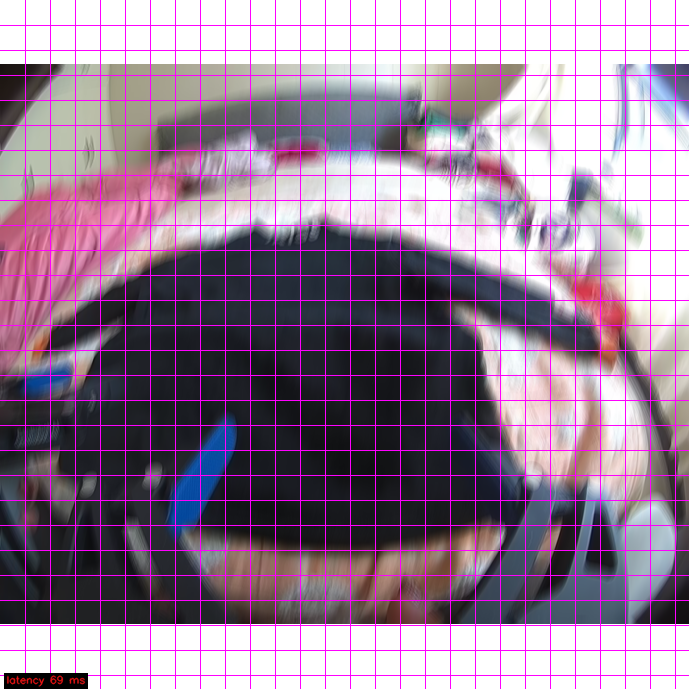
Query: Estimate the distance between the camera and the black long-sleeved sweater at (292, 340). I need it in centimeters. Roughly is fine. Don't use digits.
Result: Twenty-three centimetres
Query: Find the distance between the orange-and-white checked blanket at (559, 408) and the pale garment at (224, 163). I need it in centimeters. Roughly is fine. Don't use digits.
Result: One hundred thirty-four centimetres
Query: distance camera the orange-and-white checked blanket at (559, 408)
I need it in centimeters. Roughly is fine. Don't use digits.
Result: Nineteen centimetres
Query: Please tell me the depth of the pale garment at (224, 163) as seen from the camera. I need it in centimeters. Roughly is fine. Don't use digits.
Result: Eighty-eight centimetres
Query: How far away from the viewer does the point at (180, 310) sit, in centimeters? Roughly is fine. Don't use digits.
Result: Twenty-eight centimetres
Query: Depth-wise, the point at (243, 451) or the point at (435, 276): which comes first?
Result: The point at (243, 451)
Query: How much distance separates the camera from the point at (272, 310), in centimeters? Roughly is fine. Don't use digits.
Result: Twenty-nine centimetres
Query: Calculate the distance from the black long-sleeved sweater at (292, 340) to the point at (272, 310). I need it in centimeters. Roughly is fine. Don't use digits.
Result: Seven centimetres
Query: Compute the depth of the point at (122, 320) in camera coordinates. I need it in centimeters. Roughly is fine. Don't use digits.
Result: Twenty-nine centimetres
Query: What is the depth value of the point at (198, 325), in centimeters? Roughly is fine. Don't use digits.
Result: Twenty-four centimetres
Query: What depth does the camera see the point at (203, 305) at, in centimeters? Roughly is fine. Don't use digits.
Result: Twenty-nine centimetres
